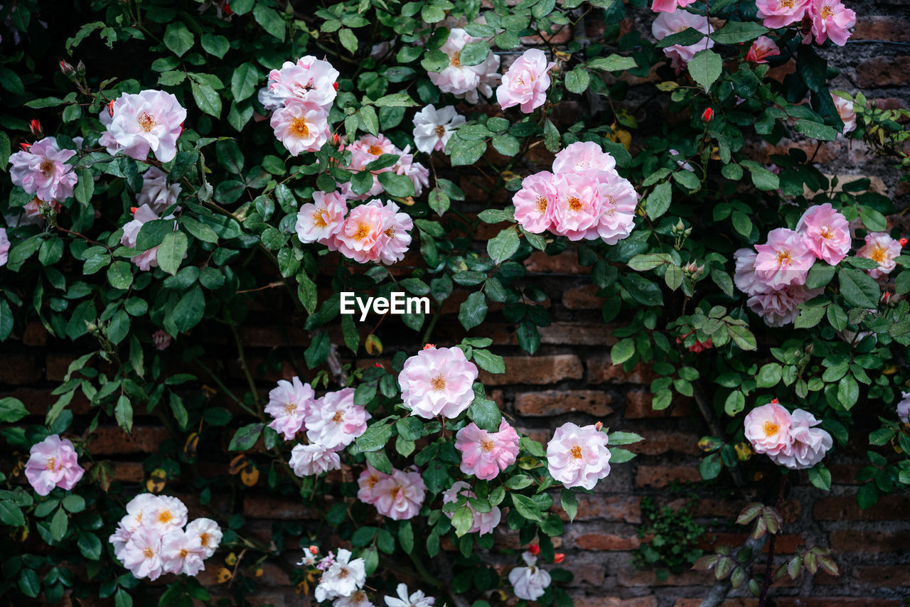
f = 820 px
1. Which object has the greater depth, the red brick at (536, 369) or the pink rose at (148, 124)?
the red brick
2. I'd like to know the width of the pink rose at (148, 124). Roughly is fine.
0.1 m
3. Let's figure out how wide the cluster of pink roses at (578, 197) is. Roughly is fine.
0.2 m
